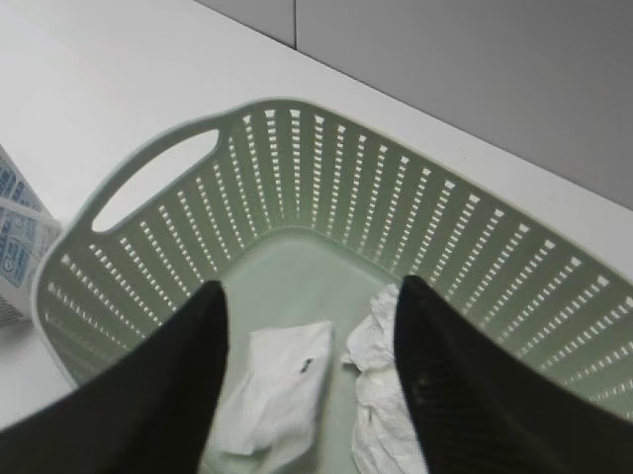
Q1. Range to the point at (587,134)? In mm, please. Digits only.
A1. 394

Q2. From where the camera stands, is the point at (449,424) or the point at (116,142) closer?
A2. point at (449,424)

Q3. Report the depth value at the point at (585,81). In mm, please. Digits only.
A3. 367

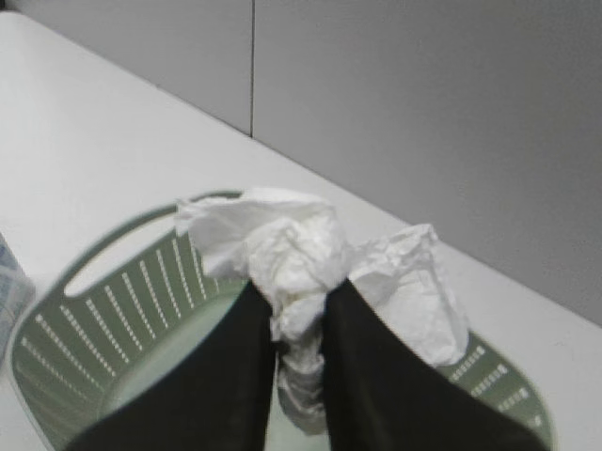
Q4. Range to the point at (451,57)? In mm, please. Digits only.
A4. 386

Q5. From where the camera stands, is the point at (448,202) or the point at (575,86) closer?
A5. point at (575,86)

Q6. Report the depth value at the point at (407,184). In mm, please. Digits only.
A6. 484

